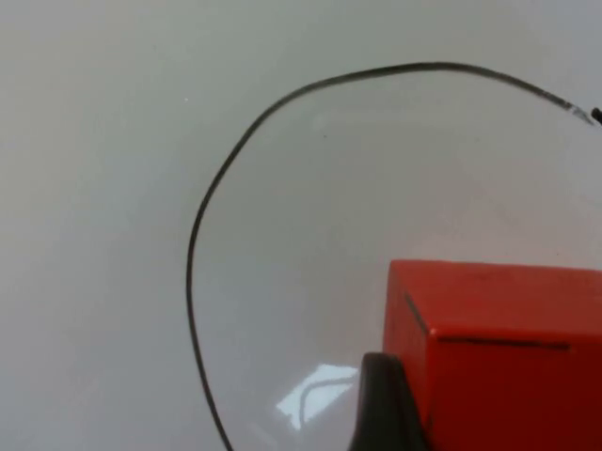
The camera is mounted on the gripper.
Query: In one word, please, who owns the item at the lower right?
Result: Unknown; a photo can't show that.
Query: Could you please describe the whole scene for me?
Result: A long, thin dark cable or cord curves across a pale, slightly shiny surface. At the lower right is a blocky red object with a dark, blurry shape beside it, and a bright patch of reflected light shows on the surface.
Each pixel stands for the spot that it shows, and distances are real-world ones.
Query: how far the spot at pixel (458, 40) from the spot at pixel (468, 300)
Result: About 0.060 meters.
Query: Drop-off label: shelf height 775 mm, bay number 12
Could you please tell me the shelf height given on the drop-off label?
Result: The shelf height on the label is 775 mm.
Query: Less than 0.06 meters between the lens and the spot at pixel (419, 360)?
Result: No.
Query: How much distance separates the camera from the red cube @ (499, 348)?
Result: About 0.089 meters.
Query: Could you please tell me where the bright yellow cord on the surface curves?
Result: The cord is dark, not yellow.
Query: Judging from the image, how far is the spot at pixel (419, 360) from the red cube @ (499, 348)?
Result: About 0.013 meters.
